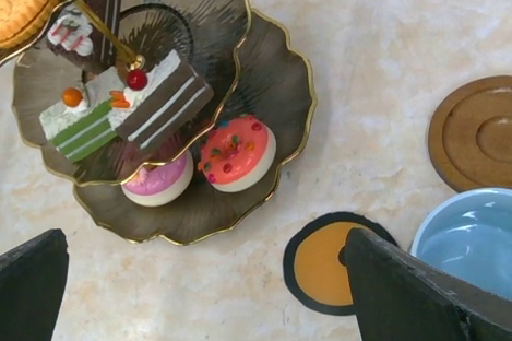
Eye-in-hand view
Suppose the picture is rotated 270 degrees counterclockwise. Is the light blue mug then in the bottom or top half? -> bottom
If this photo were placed immediately to the left of another photo, would the light blue mug be closer to the join than to this photo's outer edge? -> yes
